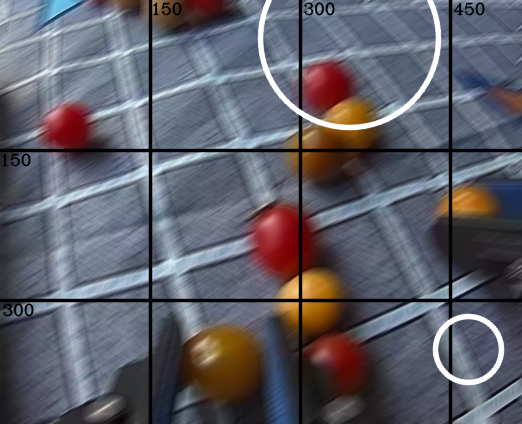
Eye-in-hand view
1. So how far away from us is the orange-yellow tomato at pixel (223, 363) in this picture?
0.108 meters
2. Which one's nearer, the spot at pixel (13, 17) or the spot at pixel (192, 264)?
The spot at pixel (192, 264)
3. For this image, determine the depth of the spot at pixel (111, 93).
0.189 meters
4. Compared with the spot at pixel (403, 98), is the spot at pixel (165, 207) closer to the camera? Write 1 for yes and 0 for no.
1
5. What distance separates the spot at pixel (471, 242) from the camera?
0.127 meters
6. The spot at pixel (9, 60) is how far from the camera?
0.205 meters
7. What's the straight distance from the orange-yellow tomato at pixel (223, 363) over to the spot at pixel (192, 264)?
0.044 meters
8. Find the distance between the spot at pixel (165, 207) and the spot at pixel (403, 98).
0.123 meters
